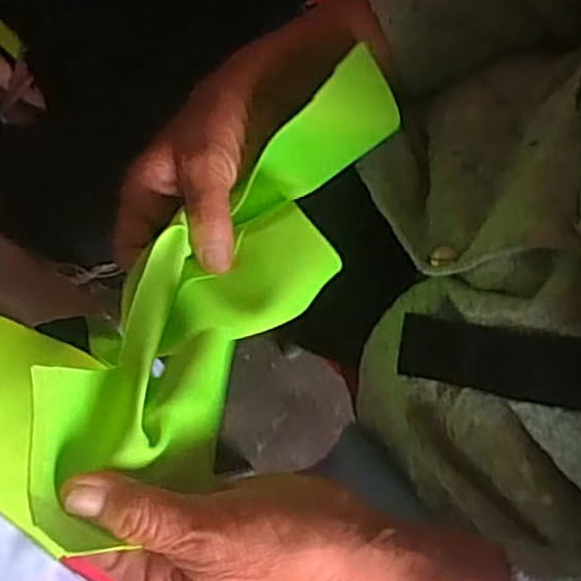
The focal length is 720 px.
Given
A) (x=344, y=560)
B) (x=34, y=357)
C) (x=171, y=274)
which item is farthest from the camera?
(x=34, y=357)

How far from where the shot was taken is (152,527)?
0.838 ft

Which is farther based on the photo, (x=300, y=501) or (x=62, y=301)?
(x=62, y=301)

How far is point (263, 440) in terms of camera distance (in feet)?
2.663

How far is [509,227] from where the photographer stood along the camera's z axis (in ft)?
1.086

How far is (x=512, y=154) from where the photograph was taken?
1.258 ft

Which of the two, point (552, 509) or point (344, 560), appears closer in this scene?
point (344, 560)

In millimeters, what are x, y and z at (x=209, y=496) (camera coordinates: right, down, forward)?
(-31, 78, 270)

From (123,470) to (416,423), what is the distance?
0.179 metres

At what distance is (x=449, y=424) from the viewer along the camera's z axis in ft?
1.234

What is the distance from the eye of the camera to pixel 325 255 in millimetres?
365

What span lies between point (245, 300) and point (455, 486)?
0.148 metres

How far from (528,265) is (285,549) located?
16.3 cm

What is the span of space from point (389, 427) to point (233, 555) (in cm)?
19.2

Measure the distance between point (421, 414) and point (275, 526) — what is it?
0.147 metres

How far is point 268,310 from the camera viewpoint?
1.190ft

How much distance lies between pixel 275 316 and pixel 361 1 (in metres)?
0.168

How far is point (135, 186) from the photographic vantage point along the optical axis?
1.238ft

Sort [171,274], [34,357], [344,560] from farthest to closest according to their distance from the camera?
[34,357]
[171,274]
[344,560]

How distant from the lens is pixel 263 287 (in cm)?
36.4

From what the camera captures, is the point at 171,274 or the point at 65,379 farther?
the point at 171,274

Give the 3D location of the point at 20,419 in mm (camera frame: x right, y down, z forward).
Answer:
(-138, 66, 361)

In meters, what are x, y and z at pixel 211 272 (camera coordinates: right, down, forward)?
(-0.040, -0.009, 0.367)
